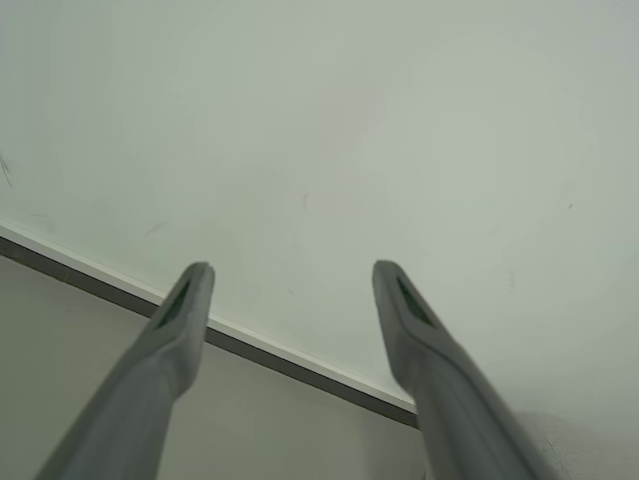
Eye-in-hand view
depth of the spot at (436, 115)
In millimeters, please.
625 millimeters
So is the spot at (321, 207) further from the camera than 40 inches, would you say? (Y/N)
N
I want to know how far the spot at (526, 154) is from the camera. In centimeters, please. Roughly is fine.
66 centimeters
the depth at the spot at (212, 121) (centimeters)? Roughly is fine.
60 centimeters
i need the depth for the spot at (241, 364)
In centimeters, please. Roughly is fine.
81 centimeters
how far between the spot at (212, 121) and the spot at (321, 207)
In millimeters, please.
228 millimeters
